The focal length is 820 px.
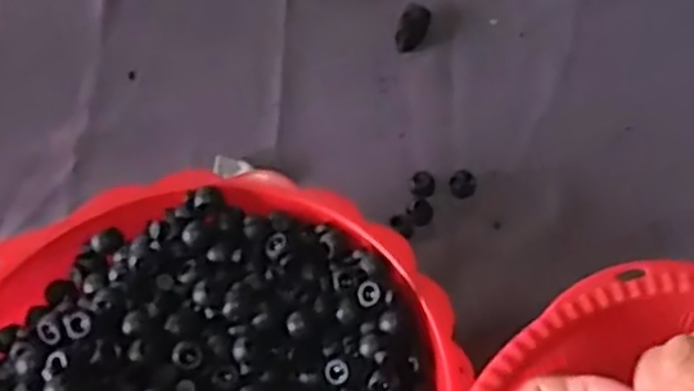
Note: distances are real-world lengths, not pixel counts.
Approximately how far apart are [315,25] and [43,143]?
187 mm

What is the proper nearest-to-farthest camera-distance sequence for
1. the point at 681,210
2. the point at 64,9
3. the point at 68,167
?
the point at 681,210, the point at 68,167, the point at 64,9

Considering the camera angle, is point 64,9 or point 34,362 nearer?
point 34,362

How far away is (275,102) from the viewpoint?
1.798 feet

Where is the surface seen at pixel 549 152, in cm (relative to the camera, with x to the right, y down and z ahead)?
(12.7, -2.7, 50.6)

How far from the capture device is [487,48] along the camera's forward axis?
55.0 centimetres

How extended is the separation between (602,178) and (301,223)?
0.192 m

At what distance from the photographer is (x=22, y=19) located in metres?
0.597

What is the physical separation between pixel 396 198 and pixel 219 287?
139mm

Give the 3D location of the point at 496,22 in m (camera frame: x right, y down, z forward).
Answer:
(0.102, -0.117, 0.560)

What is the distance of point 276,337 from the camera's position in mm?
396

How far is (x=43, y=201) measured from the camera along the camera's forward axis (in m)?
0.527

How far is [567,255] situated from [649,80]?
137mm

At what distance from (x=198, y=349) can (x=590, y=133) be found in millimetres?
275

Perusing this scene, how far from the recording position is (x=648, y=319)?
1.180 feet

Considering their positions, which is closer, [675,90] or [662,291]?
[662,291]

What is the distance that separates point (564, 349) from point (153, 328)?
0.188 metres

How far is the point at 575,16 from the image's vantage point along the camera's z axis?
0.558 metres

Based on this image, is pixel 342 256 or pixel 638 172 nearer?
pixel 342 256

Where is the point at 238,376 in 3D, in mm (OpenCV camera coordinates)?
(-49, 83, 383)

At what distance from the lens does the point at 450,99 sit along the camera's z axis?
532mm

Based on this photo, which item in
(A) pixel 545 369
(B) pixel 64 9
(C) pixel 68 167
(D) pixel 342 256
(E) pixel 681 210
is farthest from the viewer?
(B) pixel 64 9

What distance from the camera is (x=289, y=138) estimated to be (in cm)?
53.2
